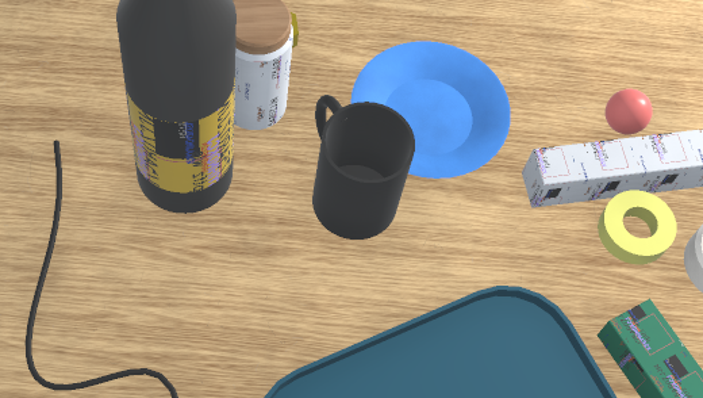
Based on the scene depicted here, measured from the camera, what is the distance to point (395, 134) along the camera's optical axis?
987 mm

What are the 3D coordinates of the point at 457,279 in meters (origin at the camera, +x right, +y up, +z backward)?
(0.094, -0.072, -1.018)

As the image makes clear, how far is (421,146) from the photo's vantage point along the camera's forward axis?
107.3 cm

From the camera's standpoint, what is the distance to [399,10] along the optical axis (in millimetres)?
1150

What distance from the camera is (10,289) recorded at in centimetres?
96.8

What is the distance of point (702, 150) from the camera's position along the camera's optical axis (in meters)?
1.053

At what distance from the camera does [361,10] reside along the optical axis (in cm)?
114.5

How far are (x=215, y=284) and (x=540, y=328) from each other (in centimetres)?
28.6

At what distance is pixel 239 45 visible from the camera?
3.127ft

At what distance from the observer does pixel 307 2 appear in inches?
45.00

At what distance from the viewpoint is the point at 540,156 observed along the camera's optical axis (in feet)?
3.389

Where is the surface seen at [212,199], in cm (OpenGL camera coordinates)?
(-12.4, -0.1, -101.7)

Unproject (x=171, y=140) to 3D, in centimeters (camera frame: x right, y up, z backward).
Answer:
(-14.4, 4.7, -90.6)
